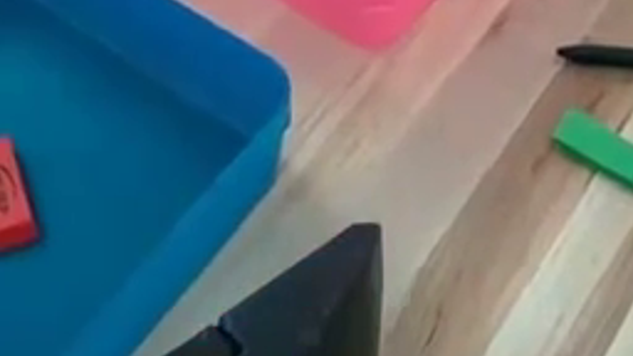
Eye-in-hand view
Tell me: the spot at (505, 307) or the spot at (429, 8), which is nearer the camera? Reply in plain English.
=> Of the spot at (505, 307) and the spot at (429, 8), the camera is closer to the spot at (505, 307).
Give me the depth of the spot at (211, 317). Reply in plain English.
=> From the lens, the spot at (211, 317) is about 356 mm away.
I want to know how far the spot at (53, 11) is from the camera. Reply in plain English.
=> Relative to the camera, the spot at (53, 11) sits at a depth of 422 mm.
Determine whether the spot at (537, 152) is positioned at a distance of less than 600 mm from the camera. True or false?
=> true
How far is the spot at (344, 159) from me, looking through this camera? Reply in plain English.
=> The depth at the spot at (344, 159) is 384 mm.
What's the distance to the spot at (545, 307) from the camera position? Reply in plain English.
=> The spot at (545, 307) is at a depth of 347 mm.
